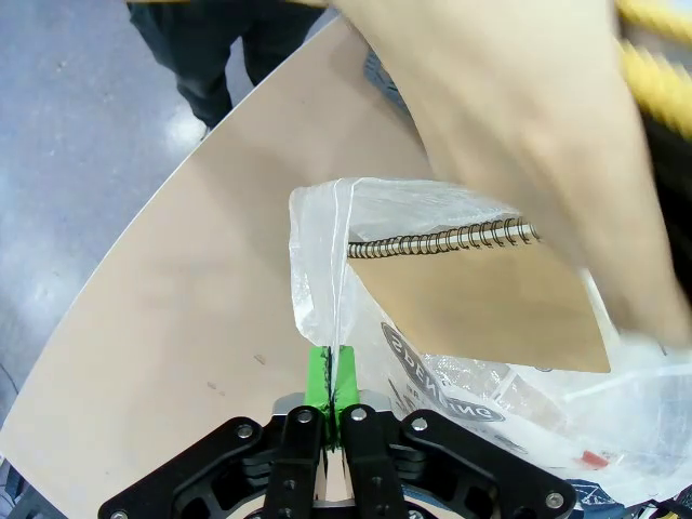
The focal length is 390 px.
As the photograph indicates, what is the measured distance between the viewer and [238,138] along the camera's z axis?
14.53 inches

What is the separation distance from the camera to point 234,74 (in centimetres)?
122.8

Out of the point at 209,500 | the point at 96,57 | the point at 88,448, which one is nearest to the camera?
the point at 209,500

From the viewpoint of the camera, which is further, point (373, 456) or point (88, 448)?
point (88, 448)

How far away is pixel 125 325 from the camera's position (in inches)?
14.17

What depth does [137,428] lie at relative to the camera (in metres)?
0.364

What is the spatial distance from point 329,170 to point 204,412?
0.283 meters

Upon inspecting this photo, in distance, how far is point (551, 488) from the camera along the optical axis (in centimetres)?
7.1

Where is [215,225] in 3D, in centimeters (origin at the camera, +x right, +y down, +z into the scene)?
(-12.8, -3.9, 37.1)

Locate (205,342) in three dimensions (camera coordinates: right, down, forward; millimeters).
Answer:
(-141, 78, 374)

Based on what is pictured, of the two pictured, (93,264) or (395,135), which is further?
(93,264)

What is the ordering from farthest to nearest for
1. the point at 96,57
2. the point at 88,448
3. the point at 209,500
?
the point at 96,57, the point at 88,448, the point at 209,500

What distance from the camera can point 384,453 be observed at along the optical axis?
0.284 ft

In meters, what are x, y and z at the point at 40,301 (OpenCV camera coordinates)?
(-1.145, 0.136, 1.153)

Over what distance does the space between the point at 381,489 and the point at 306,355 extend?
1.058 feet

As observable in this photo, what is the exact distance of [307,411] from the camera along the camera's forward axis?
0.106m

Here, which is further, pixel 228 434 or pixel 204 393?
pixel 204 393

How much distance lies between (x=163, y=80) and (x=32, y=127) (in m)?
0.596

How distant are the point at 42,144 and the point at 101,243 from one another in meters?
0.498

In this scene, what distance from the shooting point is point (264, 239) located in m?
0.379

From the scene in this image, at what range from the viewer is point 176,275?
36.7 centimetres

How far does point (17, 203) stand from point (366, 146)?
1.488 metres

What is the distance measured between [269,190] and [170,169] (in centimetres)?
100.6
